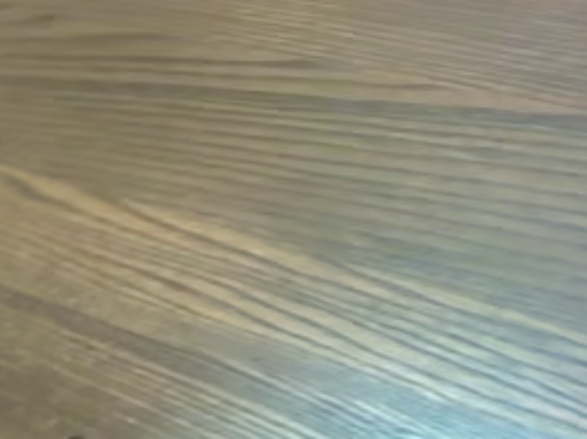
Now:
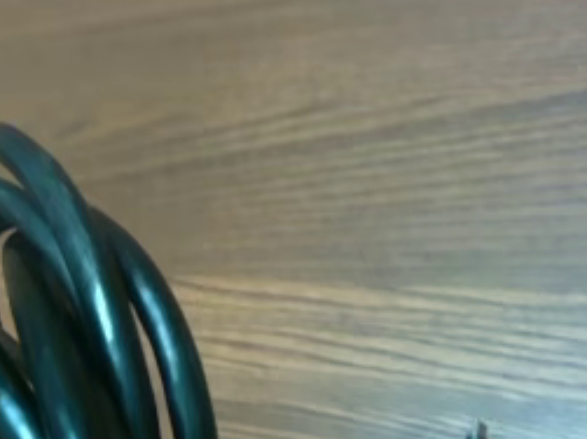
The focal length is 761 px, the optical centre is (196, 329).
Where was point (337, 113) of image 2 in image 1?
[324, 74]
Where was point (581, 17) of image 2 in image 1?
[581, 42]
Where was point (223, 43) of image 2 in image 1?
out of view
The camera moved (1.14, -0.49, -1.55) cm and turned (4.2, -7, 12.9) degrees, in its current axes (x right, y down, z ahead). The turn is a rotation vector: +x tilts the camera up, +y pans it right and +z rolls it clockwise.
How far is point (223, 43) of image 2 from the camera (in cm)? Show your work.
In image 1: out of view, so can't triangulate
Depth: about 52.3 cm
